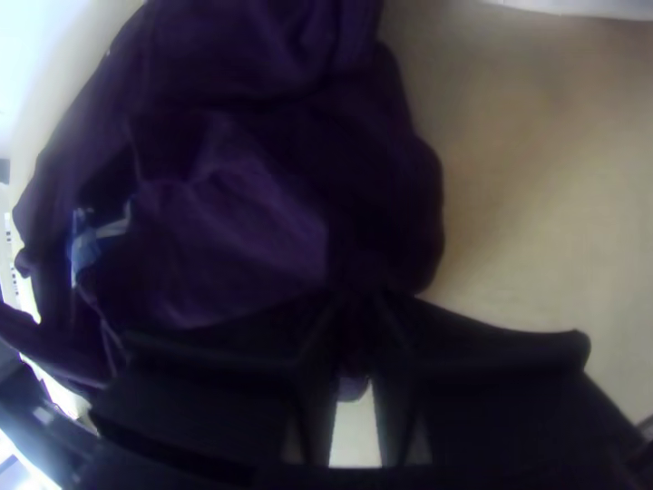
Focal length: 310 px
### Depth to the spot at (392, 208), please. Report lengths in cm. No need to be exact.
It's about 11 cm away.

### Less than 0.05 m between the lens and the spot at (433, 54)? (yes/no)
no

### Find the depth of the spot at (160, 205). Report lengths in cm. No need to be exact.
Roughly 15 cm from the viewpoint.

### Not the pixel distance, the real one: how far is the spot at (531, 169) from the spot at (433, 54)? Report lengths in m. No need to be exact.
Estimated: 0.07 m.

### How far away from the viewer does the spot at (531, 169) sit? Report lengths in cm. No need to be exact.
Its depth is about 11 cm.

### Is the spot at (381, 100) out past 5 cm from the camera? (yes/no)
yes

